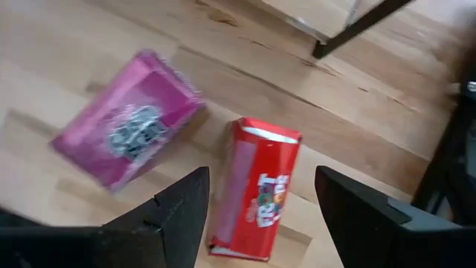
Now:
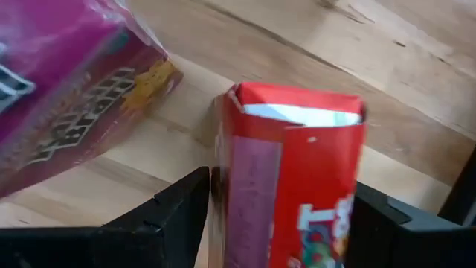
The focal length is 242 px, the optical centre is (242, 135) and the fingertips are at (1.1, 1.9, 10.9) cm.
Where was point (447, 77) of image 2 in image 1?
[401, 113]
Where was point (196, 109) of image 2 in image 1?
[216, 134]
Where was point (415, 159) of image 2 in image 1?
[381, 174]
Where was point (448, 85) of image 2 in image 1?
[402, 119]
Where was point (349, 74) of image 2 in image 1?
[326, 110]
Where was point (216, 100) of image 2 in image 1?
[228, 123]
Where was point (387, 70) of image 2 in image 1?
[355, 108]
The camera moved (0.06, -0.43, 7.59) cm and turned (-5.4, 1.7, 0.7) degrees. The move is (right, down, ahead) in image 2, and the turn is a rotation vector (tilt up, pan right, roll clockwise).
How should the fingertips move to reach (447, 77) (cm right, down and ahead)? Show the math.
Match in image 1: (401, 113)
Lens distortion: small
Corrected for the turn = (401, 113) rotated by (5.4, -1.7, -0.7) degrees = (393, 88)
Shift in x = 393 − 447 = -54 px
Pixels from centre = 393 − 242 = 151 px
Depth = (focal length × move right − pixels from centre × move ahead) / shift = (242 × 0.06 − 151 × 7.59) / (-54) = (14.52 − 1146.09) / (-54) = -1131.57 / (-54) = 21.0 cm
Right of the camera ≈ 18.0 cm
Down from the camera ≈ -5.1 cm
From the fingertips = (right, down, depth) − fingertips = (18.0, -5.1, 21.0) − (1.1, 1.9, 10.9) = (16.9, -7.0, 10.1) cm
Between the fingers? no
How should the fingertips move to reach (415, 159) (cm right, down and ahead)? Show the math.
Match in image 1: (381, 174)
Lens distortion: small
Corrected for the turn = (381, 174) rotated by (5.4, -1.7, -0.7) degrees = (371, 149)
Shift in x = 371 − 415 = -44 px
Pixels from centre = 371 − 242 = 129 px
Depth = (focal length × move right − pixels from centre × move ahead) / shift = (242 × 0.06 − 129 × 7.59) / (-44) = (14.52 − 979.11) / (-44) = -964.59 / (-44) = 21.9 cm
Right of the camera = (x − centre x) × depth / focal length = (415 − 242) × 21.9 / 242 = 15.7 cm
Down from the camera = (y − centre y) × depth / focal length = (159 − 135) × 21.9 / 242 = 2.2 cm
From the fingertips = (right, down, depth) − fingertips = (15.7, 2.2, 21.9) − (1.1, 1.9, 10.9) = (14.6, 0.3, 11.0) cm
Between the fingers? no
